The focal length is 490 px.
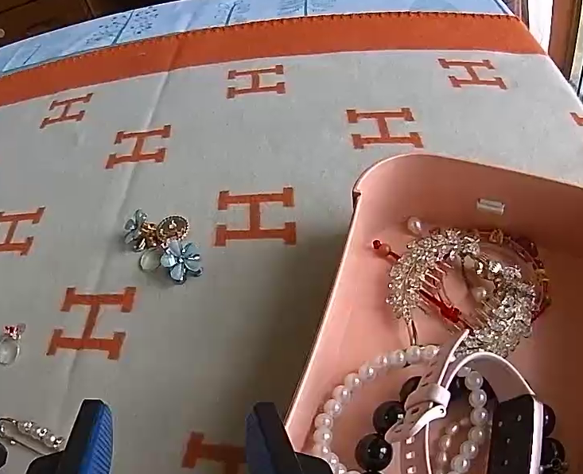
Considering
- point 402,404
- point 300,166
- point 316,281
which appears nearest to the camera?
point 402,404

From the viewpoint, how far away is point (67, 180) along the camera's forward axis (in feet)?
1.095

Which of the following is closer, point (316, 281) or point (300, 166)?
point (316, 281)

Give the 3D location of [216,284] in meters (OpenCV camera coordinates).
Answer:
(-0.039, 0.025, 0.256)

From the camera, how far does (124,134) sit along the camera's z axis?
1.179ft

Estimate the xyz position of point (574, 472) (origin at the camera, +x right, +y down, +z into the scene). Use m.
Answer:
(0.123, 0.088, 0.159)

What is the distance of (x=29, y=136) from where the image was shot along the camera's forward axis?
38.7 centimetres

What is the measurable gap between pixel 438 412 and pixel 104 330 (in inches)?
6.95

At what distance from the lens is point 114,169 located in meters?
0.333

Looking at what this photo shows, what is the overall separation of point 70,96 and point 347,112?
0.863 feet

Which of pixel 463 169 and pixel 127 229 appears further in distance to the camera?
pixel 127 229

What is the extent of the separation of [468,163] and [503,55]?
0.227 meters

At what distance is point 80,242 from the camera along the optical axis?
0.288 meters

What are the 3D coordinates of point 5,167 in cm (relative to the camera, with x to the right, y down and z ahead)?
(-23.8, -6.6, 36.2)

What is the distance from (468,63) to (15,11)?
1245mm

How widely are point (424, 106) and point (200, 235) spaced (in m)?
0.187

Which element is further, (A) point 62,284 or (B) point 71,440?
(A) point 62,284

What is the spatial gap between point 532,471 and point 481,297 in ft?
0.303

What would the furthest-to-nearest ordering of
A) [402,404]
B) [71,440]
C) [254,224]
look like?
[254,224] > [402,404] > [71,440]

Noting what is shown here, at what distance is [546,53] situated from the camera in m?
0.384

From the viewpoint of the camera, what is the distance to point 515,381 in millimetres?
173

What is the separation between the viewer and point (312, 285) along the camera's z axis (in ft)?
0.815

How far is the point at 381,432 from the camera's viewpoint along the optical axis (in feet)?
0.606
